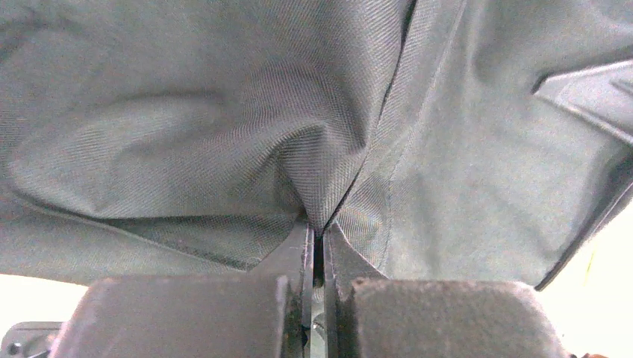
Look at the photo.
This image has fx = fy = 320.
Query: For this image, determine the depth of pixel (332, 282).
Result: ~2.9 inches
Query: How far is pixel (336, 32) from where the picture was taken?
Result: ~4.6 inches
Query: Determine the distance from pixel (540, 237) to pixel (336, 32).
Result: ~8.3 inches
